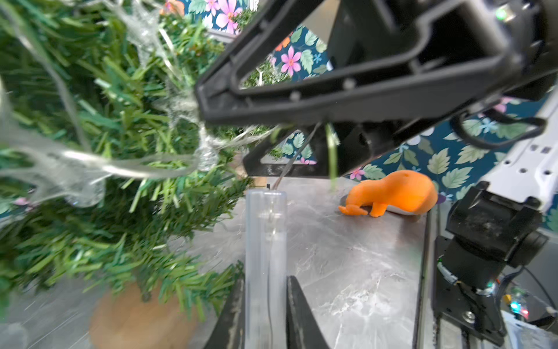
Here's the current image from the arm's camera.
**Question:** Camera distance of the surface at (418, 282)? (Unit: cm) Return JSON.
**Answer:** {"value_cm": 33.3}

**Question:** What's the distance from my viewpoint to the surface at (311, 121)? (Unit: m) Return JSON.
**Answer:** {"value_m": 0.062}

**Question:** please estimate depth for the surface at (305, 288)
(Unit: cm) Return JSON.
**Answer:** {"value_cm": 31.1}

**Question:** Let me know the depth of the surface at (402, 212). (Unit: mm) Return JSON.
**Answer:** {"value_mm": 489}

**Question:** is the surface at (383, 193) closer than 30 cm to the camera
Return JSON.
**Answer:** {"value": false}

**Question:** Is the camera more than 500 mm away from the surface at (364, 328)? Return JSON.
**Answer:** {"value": false}

